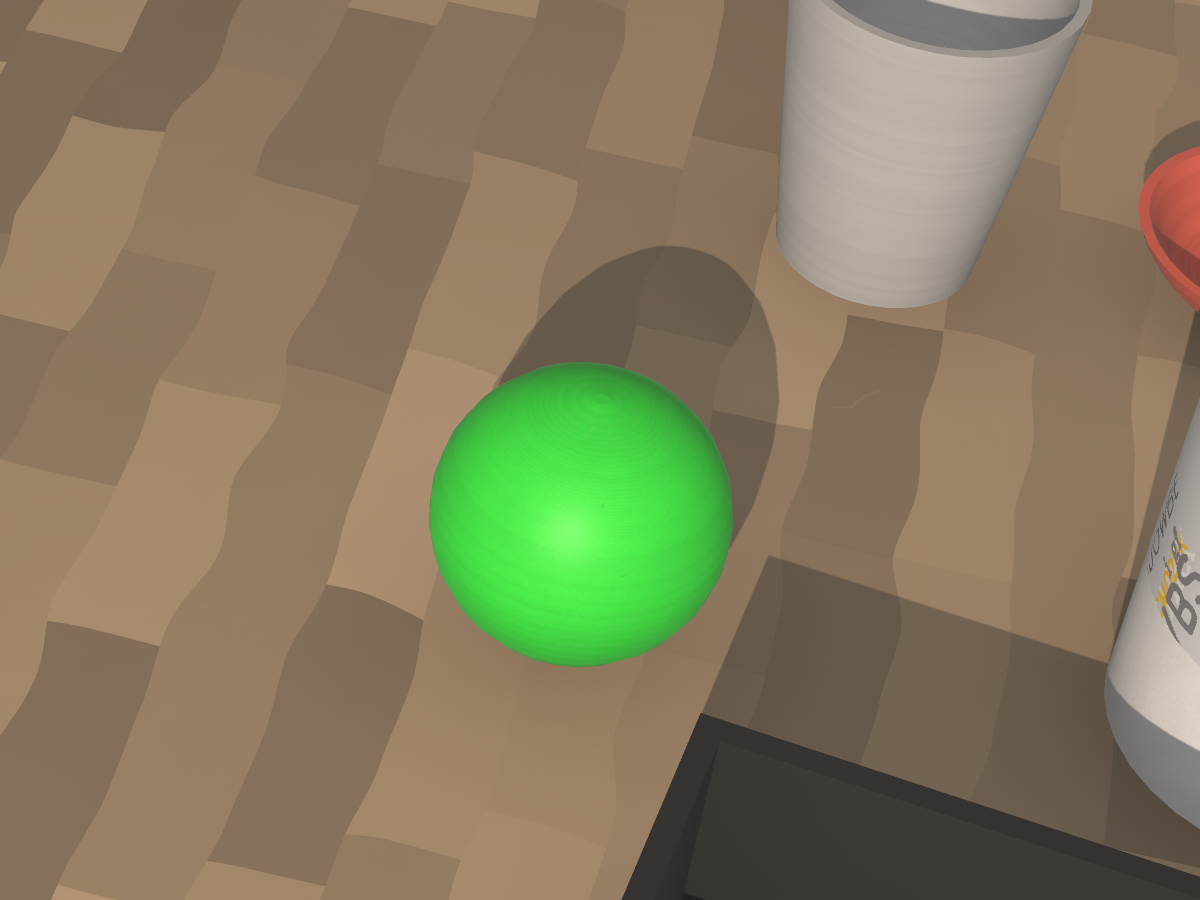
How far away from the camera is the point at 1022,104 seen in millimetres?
782

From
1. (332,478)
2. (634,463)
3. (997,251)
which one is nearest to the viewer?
(634,463)

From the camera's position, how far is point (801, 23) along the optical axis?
78.4cm

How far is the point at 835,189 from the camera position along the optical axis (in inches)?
31.61

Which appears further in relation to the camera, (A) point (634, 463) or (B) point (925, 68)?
(B) point (925, 68)

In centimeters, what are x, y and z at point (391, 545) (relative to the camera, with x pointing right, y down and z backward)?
(-4.8, 2.2, -73.4)

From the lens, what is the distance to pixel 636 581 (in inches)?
26.48

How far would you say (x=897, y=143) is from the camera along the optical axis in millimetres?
784

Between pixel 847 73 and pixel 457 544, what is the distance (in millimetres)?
172

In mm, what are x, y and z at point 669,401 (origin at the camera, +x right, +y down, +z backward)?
(15, -10, -688)

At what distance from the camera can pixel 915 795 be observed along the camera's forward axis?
61.9 centimetres

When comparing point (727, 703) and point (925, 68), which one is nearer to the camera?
point (727, 703)

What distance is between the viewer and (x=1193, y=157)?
0.861 meters

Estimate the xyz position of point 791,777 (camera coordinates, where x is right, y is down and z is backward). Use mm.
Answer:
(37, 64, -623)

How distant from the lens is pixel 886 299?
0.824 m

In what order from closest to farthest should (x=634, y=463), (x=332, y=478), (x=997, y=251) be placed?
1. (x=634, y=463)
2. (x=332, y=478)
3. (x=997, y=251)

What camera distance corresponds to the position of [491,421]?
26.85 inches

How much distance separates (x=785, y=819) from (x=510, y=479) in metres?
0.096

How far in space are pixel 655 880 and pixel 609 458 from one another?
0.360ft

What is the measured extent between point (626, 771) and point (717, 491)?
0.210 ft

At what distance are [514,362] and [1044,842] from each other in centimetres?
22.6

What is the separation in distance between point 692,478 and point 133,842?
0.457 feet
